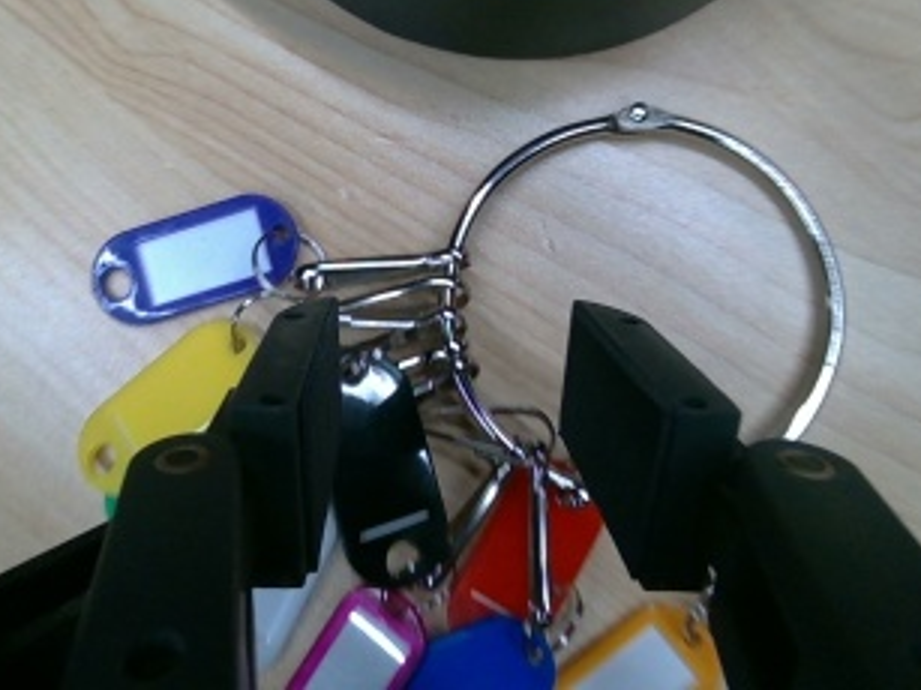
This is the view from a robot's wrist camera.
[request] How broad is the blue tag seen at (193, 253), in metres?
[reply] About 0.02 metres
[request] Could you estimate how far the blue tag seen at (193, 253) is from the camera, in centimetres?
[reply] About 14 centimetres
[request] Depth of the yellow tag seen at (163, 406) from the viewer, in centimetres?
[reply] About 14 centimetres
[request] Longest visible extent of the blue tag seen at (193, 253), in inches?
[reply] About 2 inches
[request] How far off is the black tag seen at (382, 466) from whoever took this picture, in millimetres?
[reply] About 126 millimetres
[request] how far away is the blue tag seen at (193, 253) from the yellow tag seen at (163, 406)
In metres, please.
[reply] About 0.03 metres
